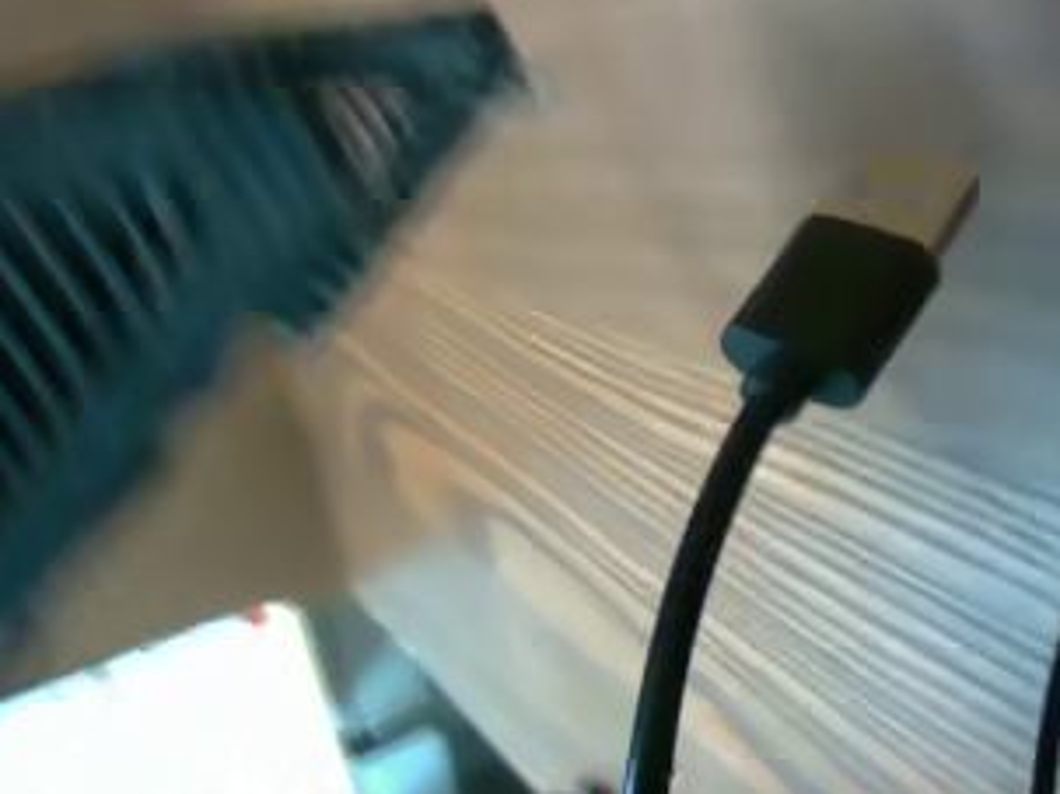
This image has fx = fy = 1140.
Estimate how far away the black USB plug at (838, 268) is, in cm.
12.3
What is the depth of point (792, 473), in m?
0.29
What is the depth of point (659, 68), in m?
0.28
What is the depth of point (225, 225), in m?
0.12
